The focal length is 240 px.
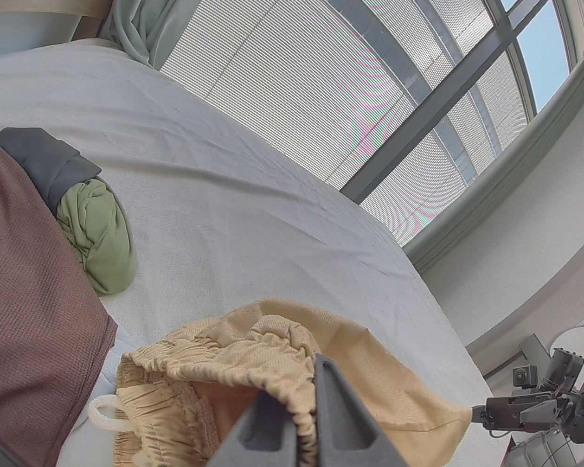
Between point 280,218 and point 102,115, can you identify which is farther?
point 280,218

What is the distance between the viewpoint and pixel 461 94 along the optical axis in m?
1.14

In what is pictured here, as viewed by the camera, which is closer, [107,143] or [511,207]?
[107,143]

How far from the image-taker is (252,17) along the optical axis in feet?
2.71

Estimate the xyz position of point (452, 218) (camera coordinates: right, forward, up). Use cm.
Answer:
(125.6, 165.8, 12.0)

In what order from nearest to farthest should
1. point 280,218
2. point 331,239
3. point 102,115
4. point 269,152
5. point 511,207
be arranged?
point 102,115, point 280,218, point 331,239, point 269,152, point 511,207

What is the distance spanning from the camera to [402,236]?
1.85 meters

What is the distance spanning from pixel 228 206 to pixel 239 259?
0.14 m

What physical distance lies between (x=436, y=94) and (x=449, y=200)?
0.85 m

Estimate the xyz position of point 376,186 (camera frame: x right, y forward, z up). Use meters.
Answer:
(0.539, 1.470, 0.301)

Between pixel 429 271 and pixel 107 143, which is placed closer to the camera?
pixel 107 143

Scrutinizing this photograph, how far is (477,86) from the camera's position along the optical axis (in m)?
1.15

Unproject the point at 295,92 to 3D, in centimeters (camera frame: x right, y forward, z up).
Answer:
(1.3, 110.0, 71.0)

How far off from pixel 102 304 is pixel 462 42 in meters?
1.93

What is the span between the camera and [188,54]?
874 millimetres

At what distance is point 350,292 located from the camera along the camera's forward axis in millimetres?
564

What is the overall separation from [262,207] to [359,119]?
1.02 meters

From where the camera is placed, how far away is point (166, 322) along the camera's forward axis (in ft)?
0.77

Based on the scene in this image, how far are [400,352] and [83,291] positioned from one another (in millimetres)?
596

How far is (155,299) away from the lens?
0.24m

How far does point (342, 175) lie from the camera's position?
150.1 centimetres

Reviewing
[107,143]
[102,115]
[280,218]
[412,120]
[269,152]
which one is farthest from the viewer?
[412,120]

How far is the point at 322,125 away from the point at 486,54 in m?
1.18
